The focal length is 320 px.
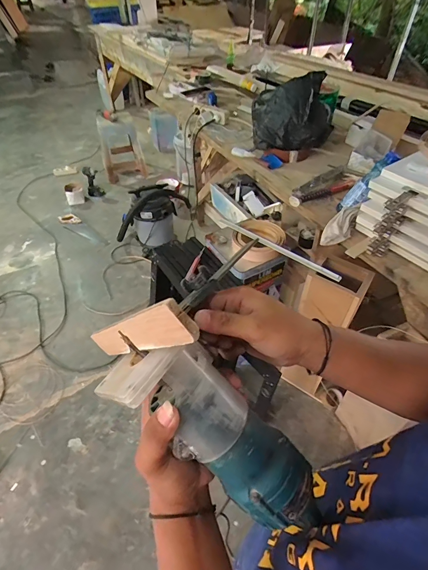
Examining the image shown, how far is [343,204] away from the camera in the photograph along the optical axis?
1.008 m

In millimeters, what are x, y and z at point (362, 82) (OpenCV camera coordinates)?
(807, -1103, 1769)

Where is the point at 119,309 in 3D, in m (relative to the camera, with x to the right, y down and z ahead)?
(-0.567, 0.150, 1.956)

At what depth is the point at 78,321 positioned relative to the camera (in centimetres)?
183.0

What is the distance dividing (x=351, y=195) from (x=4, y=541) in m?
1.644

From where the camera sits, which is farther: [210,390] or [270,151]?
[270,151]

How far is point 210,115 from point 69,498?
5.692 ft

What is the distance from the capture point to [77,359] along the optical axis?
1642 mm

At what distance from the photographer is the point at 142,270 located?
216.1 centimetres

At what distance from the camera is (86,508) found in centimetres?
120.4

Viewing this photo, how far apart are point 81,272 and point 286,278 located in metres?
1.380

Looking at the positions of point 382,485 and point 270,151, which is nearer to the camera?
point 382,485

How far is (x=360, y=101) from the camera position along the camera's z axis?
1594 mm

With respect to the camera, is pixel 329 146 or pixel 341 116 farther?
pixel 341 116

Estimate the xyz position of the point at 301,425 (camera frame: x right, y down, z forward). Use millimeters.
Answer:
(386, 621, 1438)

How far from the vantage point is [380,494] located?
0.268 meters

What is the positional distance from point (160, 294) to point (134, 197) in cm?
100.8

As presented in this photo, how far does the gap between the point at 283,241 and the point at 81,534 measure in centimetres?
126.7

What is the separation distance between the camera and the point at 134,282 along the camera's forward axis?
82.52 inches

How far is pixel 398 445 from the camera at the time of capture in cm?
29.5

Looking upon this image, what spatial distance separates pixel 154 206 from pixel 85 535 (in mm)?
1610

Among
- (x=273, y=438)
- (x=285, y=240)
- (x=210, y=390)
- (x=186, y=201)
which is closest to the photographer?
(x=210, y=390)

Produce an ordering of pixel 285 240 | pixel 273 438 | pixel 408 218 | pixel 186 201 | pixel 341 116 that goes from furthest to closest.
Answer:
pixel 186 201
pixel 341 116
pixel 285 240
pixel 408 218
pixel 273 438
